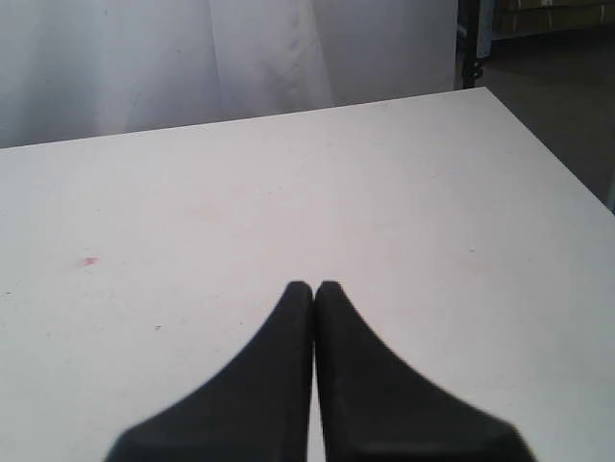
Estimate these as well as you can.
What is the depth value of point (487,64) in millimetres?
2452 mm.

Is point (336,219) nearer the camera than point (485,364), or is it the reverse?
Point (485,364).

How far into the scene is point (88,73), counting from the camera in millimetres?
762 mm.

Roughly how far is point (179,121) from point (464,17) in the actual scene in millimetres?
512 mm.

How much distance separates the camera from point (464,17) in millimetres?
805 mm.

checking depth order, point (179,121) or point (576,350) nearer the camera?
Point (576,350).

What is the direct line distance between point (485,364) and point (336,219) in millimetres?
192 mm.

